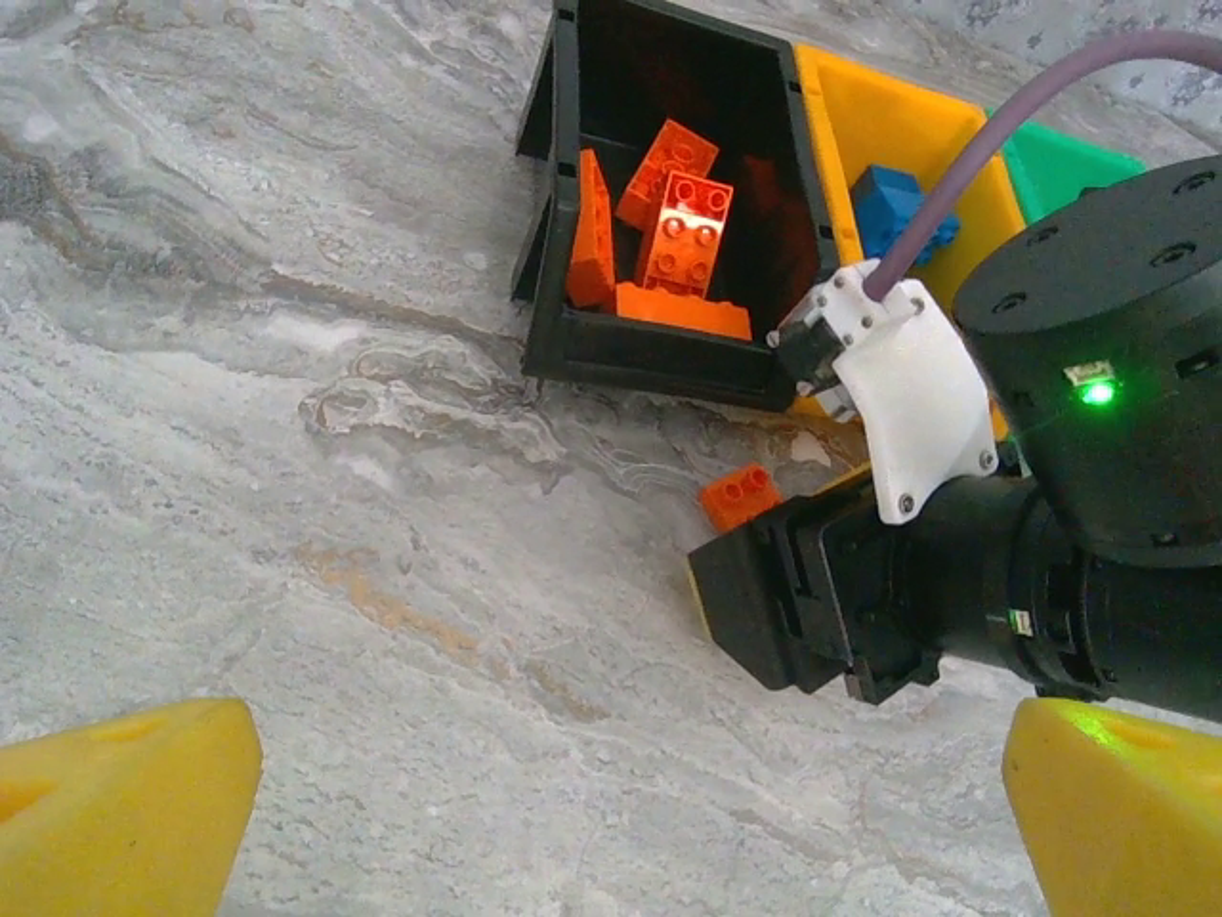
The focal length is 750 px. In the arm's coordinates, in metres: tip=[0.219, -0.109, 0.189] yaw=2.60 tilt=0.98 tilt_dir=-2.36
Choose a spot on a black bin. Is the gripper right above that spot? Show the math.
Black bin: pixel (650, 354)
Spot straight below the gripper: (441, 810)
Offset right in the image ≈ 0.060 m
Offset up in the image ≈ 0.168 m
Image right, in the arm's axes = (cos(yaw), sin(yaw)) = (cos(2.60), sin(2.60)) = (-0.857, 0.516)
Image up, in the arm's axes = (-sin(yaw), cos(yaw)) = (-0.516, -0.857)
Move = offset right * image right + offset up * image up = 0.060 * (-0.857, 0.516) + 0.168 * (-0.516, -0.857) = (-0.138, -0.113) m
New position = tip + move = (0.219, -0.109) + (-0.138, -0.113) = (0.081, -0.222) m
Length of the move = sqrt((-0.138)^2 + (-0.113)^2) = 0.178 m
Lined up (within 0.02 m)? 0.178 >= 0.02, so no
